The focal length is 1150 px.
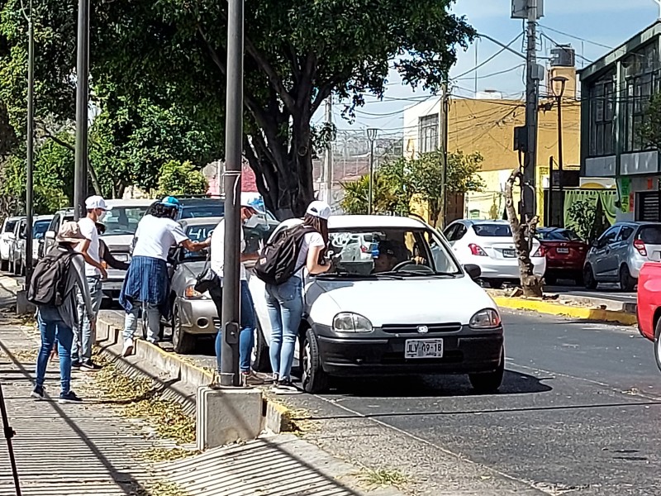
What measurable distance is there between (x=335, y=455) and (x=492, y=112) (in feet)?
190

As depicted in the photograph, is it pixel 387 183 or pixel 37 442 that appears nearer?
pixel 37 442

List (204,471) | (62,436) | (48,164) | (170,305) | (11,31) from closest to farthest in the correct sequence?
(204,471) → (62,436) → (170,305) → (11,31) → (48,164)

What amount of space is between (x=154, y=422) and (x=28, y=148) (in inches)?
513

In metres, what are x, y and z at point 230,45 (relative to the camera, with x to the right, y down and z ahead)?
(-0.75, -1.51, 8.62)

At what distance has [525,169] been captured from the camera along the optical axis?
25859 millimetres

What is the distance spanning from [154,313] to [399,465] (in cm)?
668

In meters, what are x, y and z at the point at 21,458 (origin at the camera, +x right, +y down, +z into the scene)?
(-2.27, 1.54, 8.46)

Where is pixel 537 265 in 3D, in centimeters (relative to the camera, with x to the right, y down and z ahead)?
(449, 39, 2502)

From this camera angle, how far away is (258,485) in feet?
23.6

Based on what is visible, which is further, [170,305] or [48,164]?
[48,164]

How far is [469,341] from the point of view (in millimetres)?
10094

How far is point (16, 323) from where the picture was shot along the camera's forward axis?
19016 millimetres

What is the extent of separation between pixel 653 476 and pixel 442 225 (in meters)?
40.2

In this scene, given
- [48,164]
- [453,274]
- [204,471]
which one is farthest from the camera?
[48,164]

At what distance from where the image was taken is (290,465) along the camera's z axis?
7438 mm

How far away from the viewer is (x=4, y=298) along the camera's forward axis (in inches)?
1013

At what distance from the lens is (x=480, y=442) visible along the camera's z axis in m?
8.30

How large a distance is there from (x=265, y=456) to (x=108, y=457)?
152 centimetres

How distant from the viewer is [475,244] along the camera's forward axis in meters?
24.8

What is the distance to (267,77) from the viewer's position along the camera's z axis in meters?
27.3

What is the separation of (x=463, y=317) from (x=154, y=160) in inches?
1208

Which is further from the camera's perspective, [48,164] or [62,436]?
[48,164]
